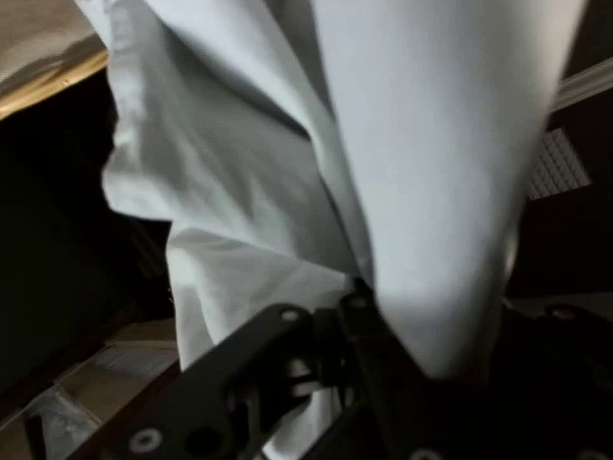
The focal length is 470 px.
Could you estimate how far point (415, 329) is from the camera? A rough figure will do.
0.11 m
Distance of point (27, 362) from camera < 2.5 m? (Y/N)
Y
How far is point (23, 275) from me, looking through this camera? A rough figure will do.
1.30 m
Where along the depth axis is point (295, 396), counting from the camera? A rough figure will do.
0.12 m
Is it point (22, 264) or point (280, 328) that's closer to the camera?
Point (280, 328)
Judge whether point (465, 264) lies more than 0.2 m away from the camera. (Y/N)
N
